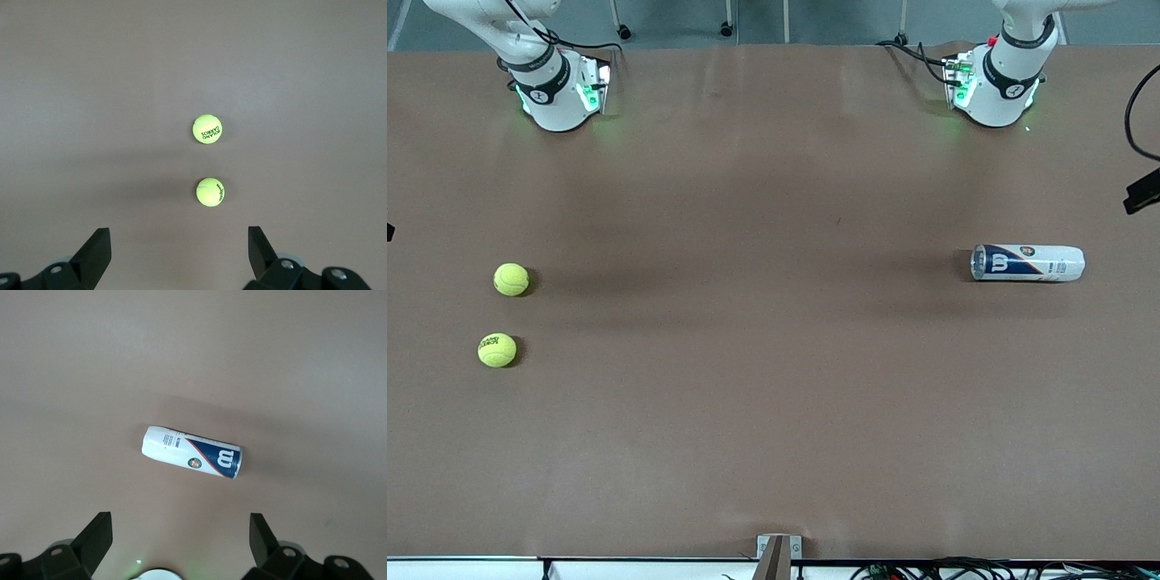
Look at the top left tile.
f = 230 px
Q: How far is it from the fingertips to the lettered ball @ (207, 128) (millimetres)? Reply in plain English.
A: The gap from the gripper tips to the lettered ball @ (207, 128) is around 374 millimetres.
